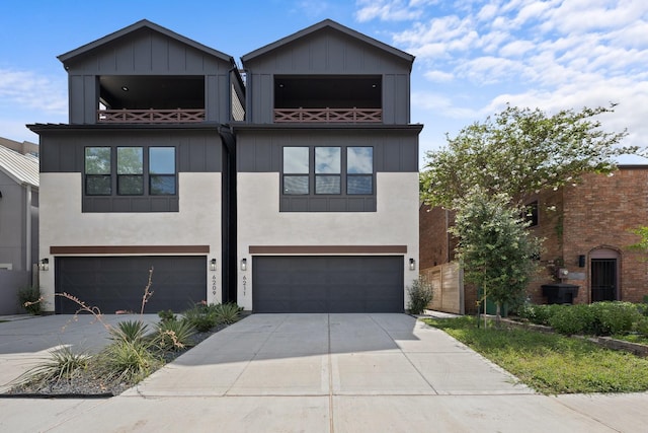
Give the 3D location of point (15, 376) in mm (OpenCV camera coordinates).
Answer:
(-5095, 2644, 6520)

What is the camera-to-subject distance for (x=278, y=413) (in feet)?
16.4

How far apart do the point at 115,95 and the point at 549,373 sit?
17977 mm

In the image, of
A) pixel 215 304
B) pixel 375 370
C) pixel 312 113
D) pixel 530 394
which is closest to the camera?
pixel 530 394

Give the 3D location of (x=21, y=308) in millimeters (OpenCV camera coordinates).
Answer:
(-10929, 3332, 14266)

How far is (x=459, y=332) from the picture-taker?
385 inches

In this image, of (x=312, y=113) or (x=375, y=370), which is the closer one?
(x=375, y=370)

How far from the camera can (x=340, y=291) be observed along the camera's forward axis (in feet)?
46.2

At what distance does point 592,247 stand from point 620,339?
6.84m

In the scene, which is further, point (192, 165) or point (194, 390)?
point (192, 165)

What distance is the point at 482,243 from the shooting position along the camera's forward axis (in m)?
10.0

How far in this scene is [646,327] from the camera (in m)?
8.53

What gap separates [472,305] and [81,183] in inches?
588

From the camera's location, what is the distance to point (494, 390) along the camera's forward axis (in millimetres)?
5785

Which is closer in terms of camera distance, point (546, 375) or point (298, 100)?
point (546, 375)

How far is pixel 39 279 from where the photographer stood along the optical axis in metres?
13.9

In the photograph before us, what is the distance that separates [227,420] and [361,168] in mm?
10583

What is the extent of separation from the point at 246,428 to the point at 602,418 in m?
4.33

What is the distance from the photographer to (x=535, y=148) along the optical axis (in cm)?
1541

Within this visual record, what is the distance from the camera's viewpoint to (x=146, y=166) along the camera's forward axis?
14133 mm

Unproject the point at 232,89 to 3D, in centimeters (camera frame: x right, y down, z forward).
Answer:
(-346, -477, 1488)

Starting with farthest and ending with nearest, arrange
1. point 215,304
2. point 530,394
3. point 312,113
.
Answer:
point 312,113 > point 215,304 > point 530,394

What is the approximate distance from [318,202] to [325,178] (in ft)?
2.89
